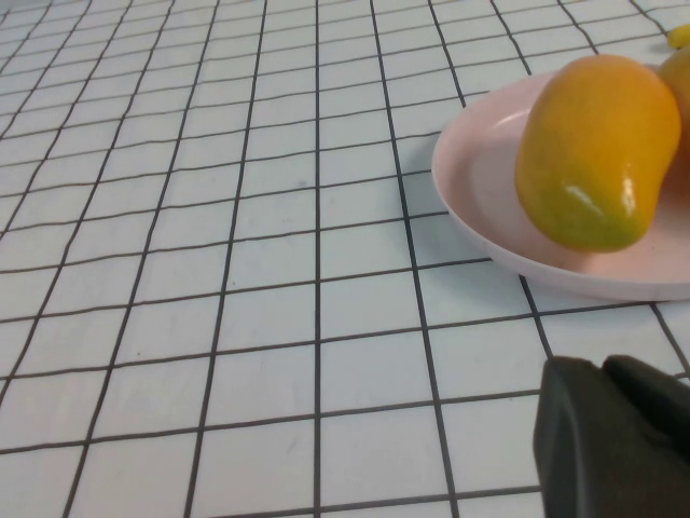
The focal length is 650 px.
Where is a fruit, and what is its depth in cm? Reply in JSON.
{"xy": [598, 151], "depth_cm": 26.2}
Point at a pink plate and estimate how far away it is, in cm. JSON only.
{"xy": [485, 206], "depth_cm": 33.1}
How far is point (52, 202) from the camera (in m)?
0.417
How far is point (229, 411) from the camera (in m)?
0.268
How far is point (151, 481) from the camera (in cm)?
25.0
